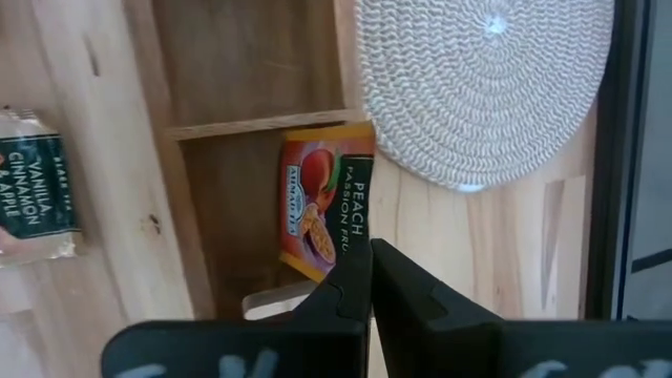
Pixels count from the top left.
Q: From this vantage point, how far off is the spot at pixel column 382, row 201? No need to be exact.
A: The camera is 207 millimetres from the spot at pixel column 382, row 201.
Q: How far into the scene is the spot at pixel column 510, row 164, counting from the camera? No need to be exact.
A: Maybe 223 millimetres.
Q: Work out how far the red-orange tea sachet at column 319, row 200 is from the spot at pixel column 510, row 164. No need to be exact.
A: Best guess: 152 millimetres.
Q: What depth does the camera see the spot at pixel column 585, row 181 at? No need to be exact.
A: 261 millimetres, roughly.
